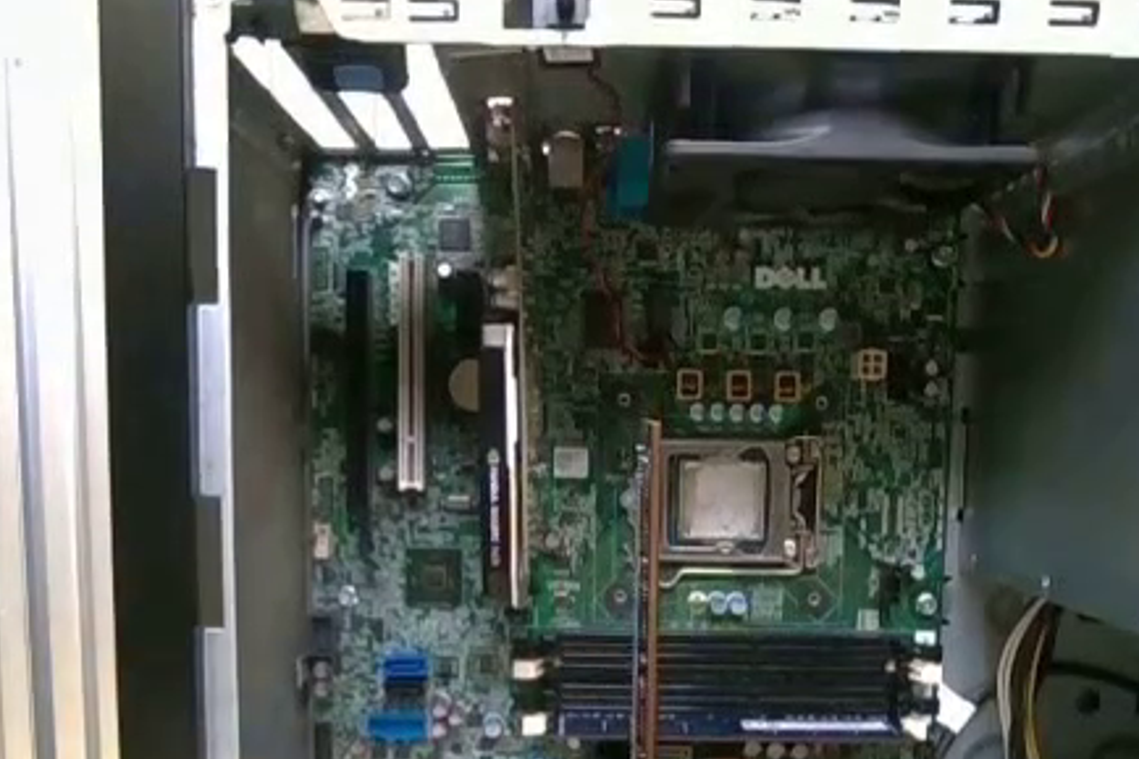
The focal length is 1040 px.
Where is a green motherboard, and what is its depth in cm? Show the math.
Position in the image: (788, 355)
Edge pixels: (313, 477), (946, 477)
Apparent size = 946 - 313 = 633 px
Real size ≈ 24.1 cm
Depth = focal length · real size / apparent size = 1040 · 24.1 / 633 = 39.6 cm
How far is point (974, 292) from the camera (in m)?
0.394
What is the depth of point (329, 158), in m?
0.382
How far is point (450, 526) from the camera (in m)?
0.398
